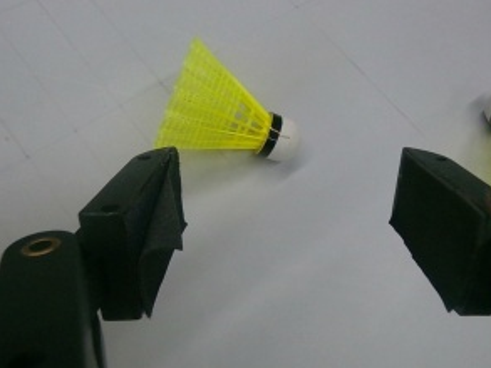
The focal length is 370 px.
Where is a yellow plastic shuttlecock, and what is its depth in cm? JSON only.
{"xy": [215, 119], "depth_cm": 19.0}
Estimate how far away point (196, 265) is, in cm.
20.3
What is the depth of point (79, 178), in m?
0.210
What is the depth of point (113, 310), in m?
0.082
